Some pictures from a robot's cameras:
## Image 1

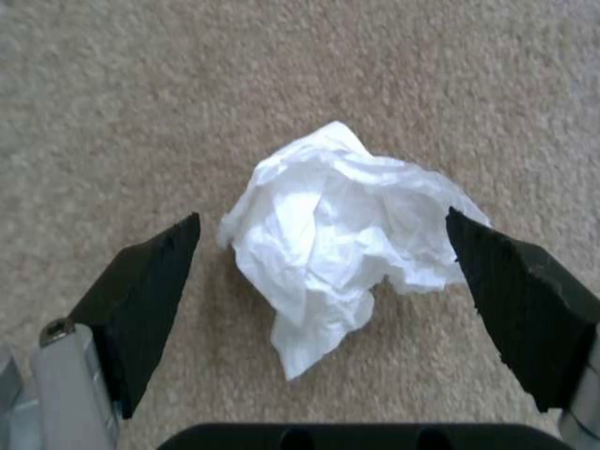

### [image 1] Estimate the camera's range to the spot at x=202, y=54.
Estimated at 13.5 cm.

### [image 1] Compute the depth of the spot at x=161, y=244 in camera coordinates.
9.4 cm from the camera.

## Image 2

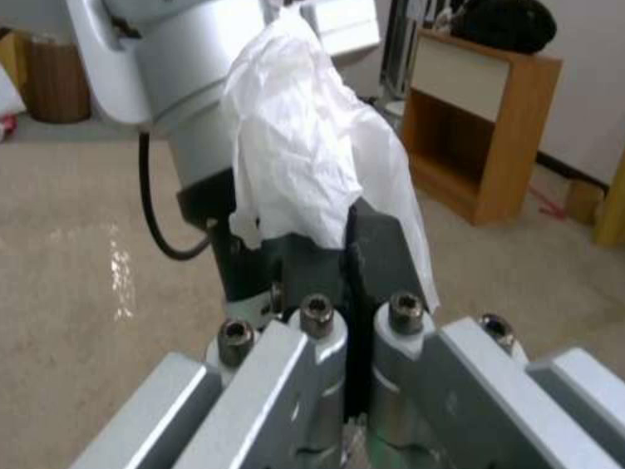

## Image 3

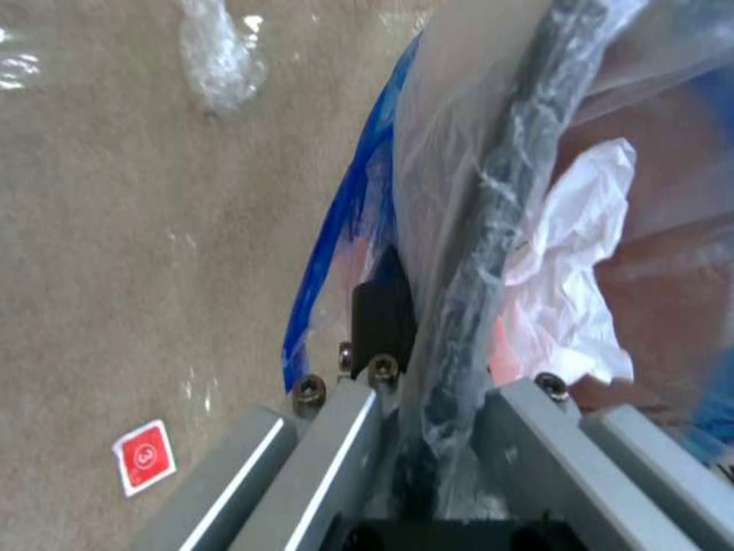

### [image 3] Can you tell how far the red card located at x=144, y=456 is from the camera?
41.7 cm, roughly.

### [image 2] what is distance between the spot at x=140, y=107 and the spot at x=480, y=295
Roughly 108.1 cm.

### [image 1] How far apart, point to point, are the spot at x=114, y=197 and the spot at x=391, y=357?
It's about 14.0 cm.

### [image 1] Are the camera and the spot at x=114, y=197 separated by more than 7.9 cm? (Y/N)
Y

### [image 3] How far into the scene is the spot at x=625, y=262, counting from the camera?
Somewhere near 18.6 cm.

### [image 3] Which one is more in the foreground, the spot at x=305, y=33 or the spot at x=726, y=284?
The spot at x=726, y=284 is nearer.

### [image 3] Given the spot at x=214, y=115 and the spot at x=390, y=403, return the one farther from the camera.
The spot at x=214, y=115 is further.

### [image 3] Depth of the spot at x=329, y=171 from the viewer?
Roughly 49.9 cm.

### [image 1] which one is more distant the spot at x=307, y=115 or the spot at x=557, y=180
The spot at x=557, y=180 is further away.

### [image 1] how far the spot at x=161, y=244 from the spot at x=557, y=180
That's roughly 20.8 cm.

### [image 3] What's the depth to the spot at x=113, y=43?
Somewhere near 41.2 cm.

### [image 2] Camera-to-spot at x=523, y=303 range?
Roughly 113.3 cm from the viewpoint.

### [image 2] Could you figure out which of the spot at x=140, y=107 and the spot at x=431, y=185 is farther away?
Farther: the spot at x=431, y=185

